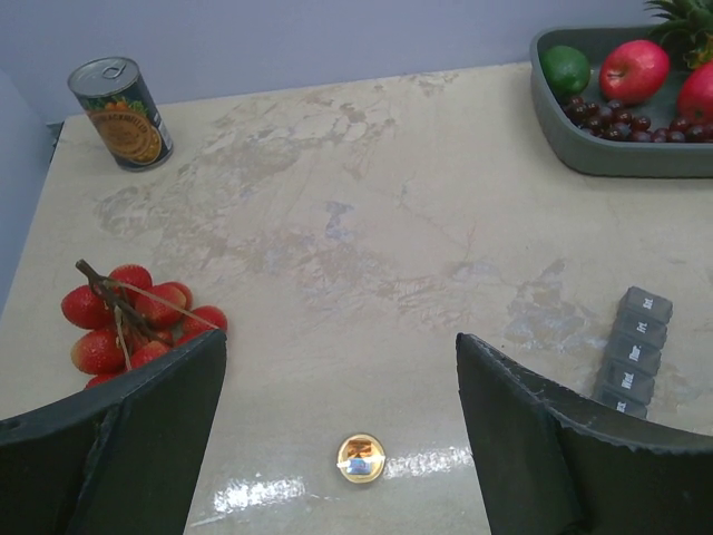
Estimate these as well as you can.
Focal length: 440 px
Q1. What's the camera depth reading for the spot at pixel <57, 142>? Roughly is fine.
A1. ~0.61 metres.

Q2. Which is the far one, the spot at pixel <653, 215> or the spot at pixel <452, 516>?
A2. The spot at pixel <653, 215>.

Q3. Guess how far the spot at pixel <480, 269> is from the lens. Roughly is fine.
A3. ~0.45 metres.

